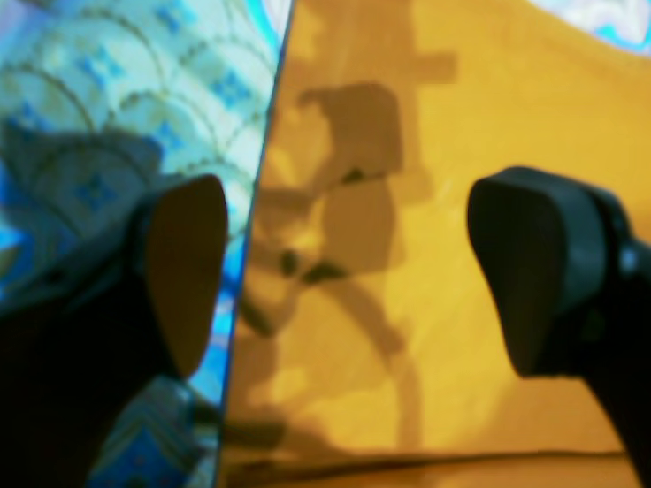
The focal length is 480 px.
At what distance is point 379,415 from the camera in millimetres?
203

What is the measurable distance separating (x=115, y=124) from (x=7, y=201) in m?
0.042

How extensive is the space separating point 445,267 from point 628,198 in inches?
3.56

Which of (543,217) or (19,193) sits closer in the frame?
(543,217)

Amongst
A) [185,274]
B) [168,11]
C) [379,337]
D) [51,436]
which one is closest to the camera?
[51,436]

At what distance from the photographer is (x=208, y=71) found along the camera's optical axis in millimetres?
165

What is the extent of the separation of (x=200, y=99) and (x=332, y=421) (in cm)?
13.5

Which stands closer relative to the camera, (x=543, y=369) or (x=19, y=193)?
(x=543, y=369)

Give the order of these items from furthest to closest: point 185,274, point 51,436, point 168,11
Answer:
point 168,11 > point 185,274 > point 51,436

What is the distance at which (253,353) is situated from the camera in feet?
0.622

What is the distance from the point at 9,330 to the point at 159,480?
0.154m

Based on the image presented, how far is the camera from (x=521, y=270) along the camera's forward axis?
85 mm

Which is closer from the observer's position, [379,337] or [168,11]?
[168,11]

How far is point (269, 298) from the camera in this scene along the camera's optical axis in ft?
0.610

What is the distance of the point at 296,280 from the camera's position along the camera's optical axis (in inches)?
7.31

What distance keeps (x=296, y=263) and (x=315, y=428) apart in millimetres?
70

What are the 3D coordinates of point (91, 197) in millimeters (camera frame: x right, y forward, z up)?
(-77, 169, 16)

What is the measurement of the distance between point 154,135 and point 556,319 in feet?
0.464

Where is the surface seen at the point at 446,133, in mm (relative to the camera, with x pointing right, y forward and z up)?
(47, 182, 43)

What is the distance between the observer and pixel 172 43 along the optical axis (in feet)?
0.529

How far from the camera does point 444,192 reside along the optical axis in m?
0.187

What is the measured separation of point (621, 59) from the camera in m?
0.187

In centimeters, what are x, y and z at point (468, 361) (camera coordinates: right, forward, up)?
(6.3, 20.5, -5.1)
